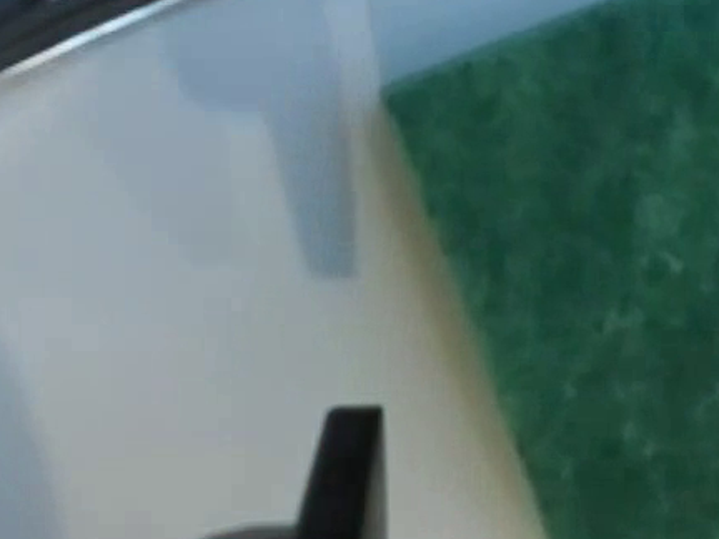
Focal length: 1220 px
The scene depth at the surface at x=370, y=105 is 0.183 meters.
The surface at x=152, y=360 has a depth from the camera of 0.189 meters.
The surface at x=75, y=538 and the surface at x=152, y=360 are 0.031 meters apart.
The surface at x=698, y=195 and the surface at x=400, y=278 are 0.046 meters apart.
Measured from the camera, the surface at x=75, y=538 is 0.193 meters away.
The 3D distance between the surface at x=370, y=105 and the surface at x=431, y=59 comes to 0.011 meters.
In this image, the depth of the surface at x=400, y=278 is roughly 0.187 meters.
The photo places the surface at x=431, y=59 at a depth of 0.182 meters.
